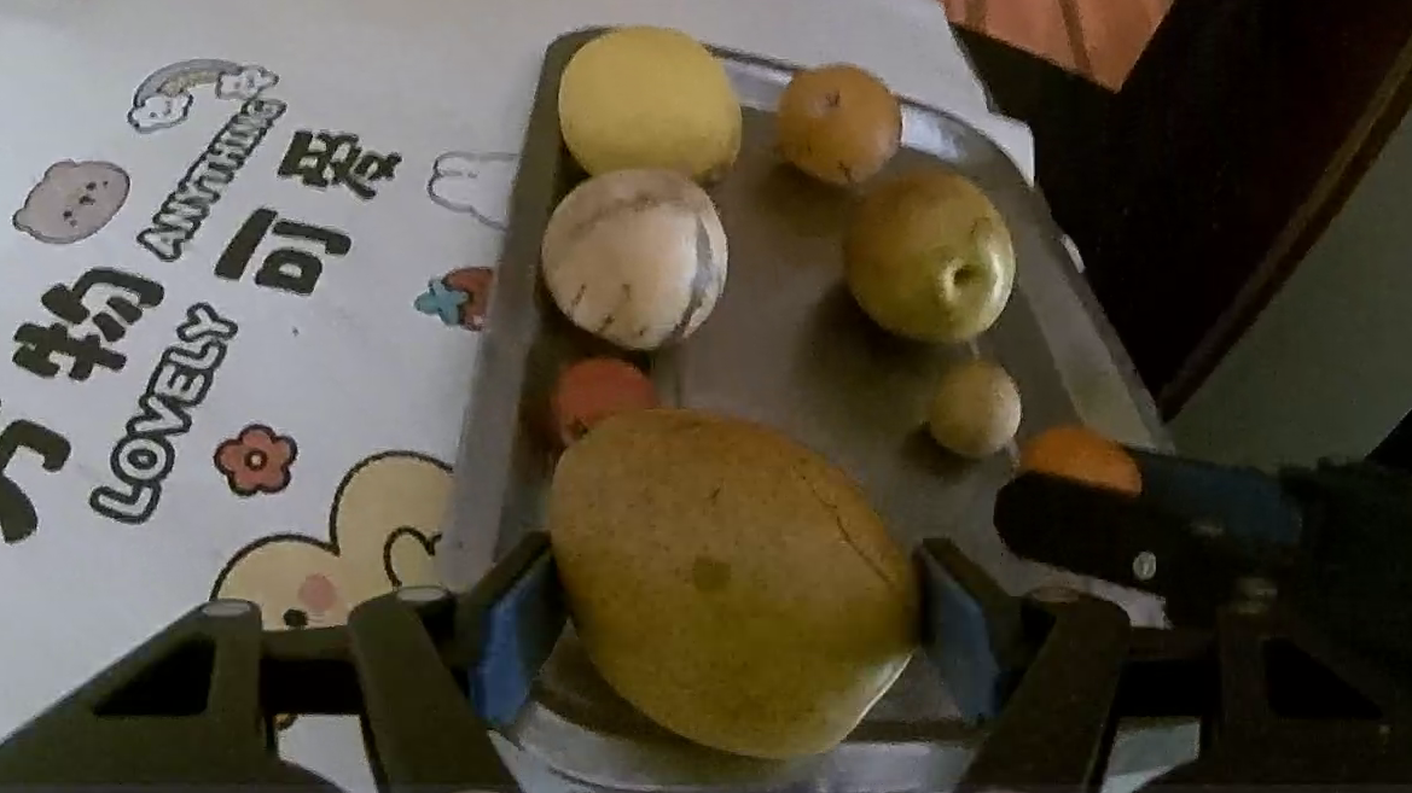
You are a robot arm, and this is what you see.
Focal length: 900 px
Input: Interpolating halfway from the lemon toward the small tan fruit located at (x=974, y=407), is the new point to the right or left of where you started?
Output: right
Input: For a person standing where the camera is and facing the same way, which hand, left or right, is farther from the green pear?
Output: left
Input: Which way should the gripper drift, right or left, to bump into the metal tray located at (x=1070, y=296)?
Output: right
Input: Is the sign of range_to(the brown-orange fruit located at (x=837, y=123)) minus range_to(the striped pale melon) negative or positive?
Output: positive
Input: Should the camera pan left to bring the green pear to the centre of the shot?
Output: no
Input: If a divider is placed between the lemon and the small tan fruit located at (x=974, y=407), on which side of it in the image does the lemon end up, left or right?
Output: left
